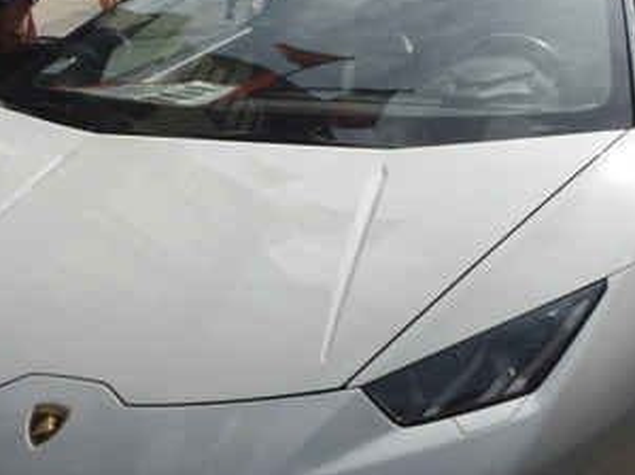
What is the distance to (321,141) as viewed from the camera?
2.64 meters

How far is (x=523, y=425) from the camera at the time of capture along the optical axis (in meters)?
1.88

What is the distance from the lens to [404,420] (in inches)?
73.7

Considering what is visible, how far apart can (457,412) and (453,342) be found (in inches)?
5.2

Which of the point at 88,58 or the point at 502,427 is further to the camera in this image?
the point at 88,58

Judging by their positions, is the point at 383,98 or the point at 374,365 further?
the point at 383,98

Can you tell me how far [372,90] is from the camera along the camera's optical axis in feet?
9.42

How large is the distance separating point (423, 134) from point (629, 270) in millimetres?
649

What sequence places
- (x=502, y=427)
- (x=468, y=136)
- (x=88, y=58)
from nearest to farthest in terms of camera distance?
(x=502, y=427) < (x=468, y=136) < (x=88, y=58)

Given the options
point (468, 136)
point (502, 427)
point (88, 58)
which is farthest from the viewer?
point (88, 58)

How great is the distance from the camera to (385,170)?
2476mm

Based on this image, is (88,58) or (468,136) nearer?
(468,136)

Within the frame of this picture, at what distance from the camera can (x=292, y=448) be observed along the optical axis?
5.97 ft

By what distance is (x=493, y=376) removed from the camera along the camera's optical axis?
194 cm

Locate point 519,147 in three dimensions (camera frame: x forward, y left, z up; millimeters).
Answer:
(2555, -424, 190)

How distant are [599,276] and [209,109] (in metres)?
1.10

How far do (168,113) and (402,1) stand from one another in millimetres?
779

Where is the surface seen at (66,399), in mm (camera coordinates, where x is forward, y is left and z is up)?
(1926, 402, -261)

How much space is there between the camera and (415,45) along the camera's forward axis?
9.98 feet

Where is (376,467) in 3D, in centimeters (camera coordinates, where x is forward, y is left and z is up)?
(180, -9, -34)

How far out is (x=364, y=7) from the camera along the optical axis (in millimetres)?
3221

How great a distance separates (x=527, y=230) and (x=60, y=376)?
88 centimetres

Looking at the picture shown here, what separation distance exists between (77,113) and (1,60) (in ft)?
1.97
